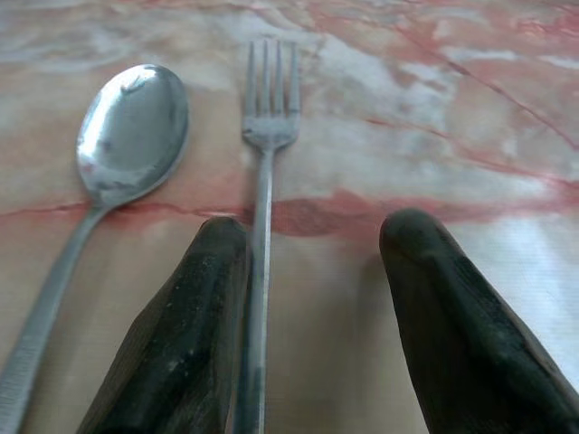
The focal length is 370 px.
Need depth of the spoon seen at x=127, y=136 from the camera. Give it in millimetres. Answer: Maybe 136 mm.
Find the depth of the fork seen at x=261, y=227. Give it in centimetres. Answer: About 12.7 cm.
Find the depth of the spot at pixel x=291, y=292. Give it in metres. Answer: Looks like 0.114 m.
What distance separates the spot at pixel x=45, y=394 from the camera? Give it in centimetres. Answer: Estimated at 9.8 cm.
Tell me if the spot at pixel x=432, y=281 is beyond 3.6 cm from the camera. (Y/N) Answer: Y
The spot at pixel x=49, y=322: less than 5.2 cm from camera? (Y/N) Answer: N
